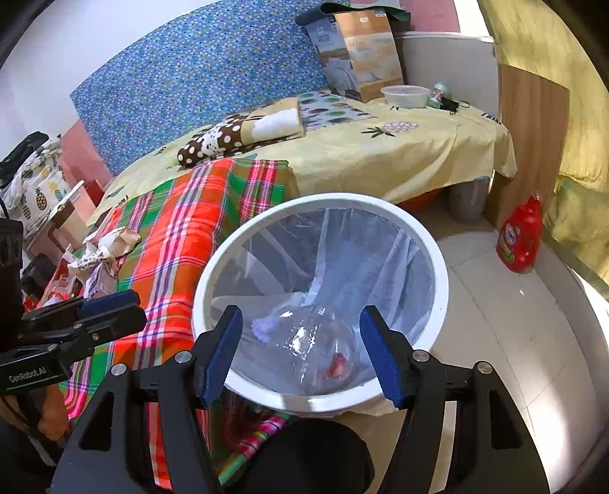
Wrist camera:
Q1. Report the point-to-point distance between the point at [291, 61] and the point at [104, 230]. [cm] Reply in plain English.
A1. Around 131.8 cm, point to point.

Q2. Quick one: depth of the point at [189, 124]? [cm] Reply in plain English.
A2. Somewhere near 119.3 cm.

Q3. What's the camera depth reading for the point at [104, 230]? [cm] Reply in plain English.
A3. The point at [104, 230] sits about 42.9 cm away.

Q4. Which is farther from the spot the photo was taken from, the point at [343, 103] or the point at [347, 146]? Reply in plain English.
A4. The point at [343, 103] is the more distant one.

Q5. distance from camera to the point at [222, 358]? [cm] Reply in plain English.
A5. Depth: 8.1 cm.

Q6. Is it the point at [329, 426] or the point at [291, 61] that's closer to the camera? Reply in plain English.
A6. The point at [329, 426], it seems.

